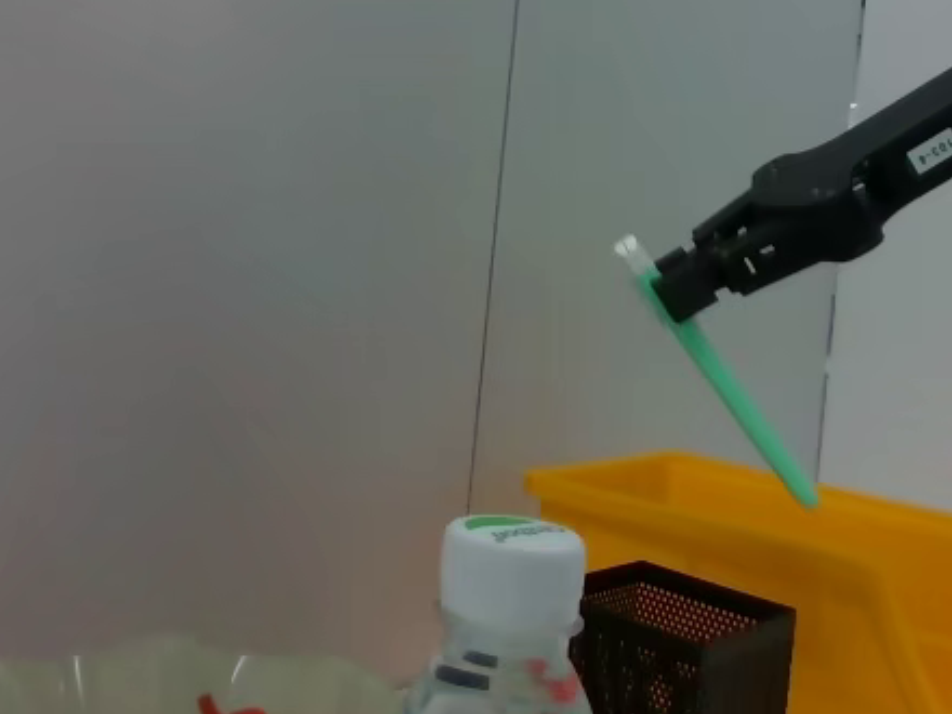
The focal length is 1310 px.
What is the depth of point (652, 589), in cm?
54.8
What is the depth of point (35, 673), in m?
0.510
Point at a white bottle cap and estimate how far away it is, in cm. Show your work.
Location: (511, 567)
Opposite edges: (442, 573), (583, 573)
Size in the image = 583 − 442 = 141 px
Real size ≈ 3.1 cm
Distance = focal length × real size ÷ size in the image = 1310 × 3.1 ÷ 141 = 28.8 cm
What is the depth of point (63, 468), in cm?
52.7
